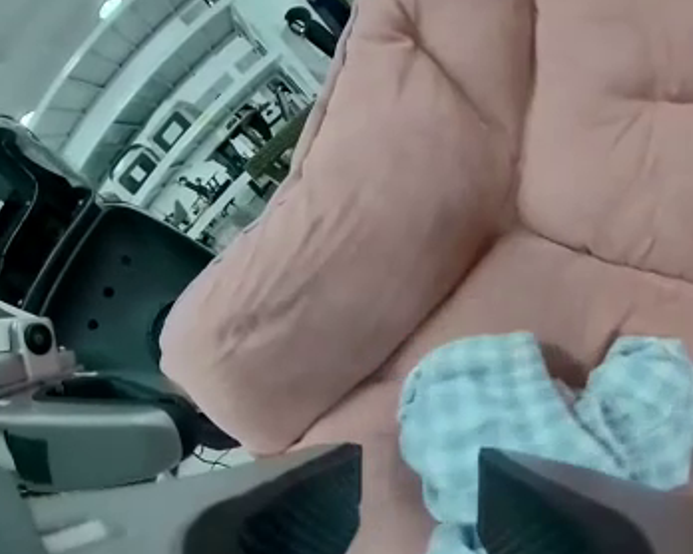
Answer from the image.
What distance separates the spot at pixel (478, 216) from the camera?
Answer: 26.2 centimeters
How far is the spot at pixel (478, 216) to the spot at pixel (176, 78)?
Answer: 256.2 centimeters
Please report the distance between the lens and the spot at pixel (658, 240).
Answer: 16.0 centimeters
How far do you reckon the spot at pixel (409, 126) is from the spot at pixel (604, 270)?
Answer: 21.7 centimeters
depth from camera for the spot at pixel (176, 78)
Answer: 192.6 centimeters
